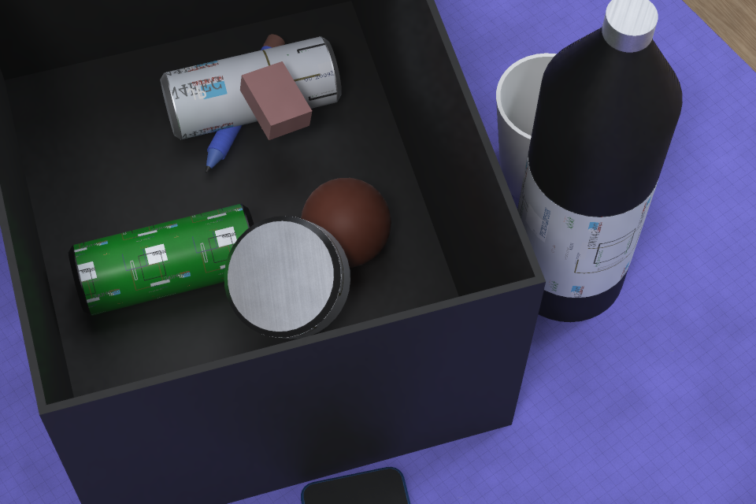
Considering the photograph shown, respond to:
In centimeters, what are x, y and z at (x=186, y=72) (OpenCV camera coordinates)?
(-14.7, -13.8, 115.8)

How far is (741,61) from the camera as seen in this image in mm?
1236

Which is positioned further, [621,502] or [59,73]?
[59,73]

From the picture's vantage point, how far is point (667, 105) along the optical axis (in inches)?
36.01

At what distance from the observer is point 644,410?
1086 mm

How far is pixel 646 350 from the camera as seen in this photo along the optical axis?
110.9cm

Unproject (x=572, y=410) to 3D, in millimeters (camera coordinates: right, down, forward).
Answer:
(139, 114, 1085)

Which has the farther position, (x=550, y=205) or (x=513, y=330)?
(x=550, y=205)

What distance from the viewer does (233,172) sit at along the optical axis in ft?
3.854

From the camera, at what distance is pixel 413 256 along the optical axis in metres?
1.141

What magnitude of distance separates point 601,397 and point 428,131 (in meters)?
0.229

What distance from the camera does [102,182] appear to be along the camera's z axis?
116.9 centimetres

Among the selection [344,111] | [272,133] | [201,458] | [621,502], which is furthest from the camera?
[344,111]

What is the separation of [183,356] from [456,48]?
0.348 meters

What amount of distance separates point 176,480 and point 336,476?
0.127 m

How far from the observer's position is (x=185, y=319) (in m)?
1.113

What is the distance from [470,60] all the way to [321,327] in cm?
29.5
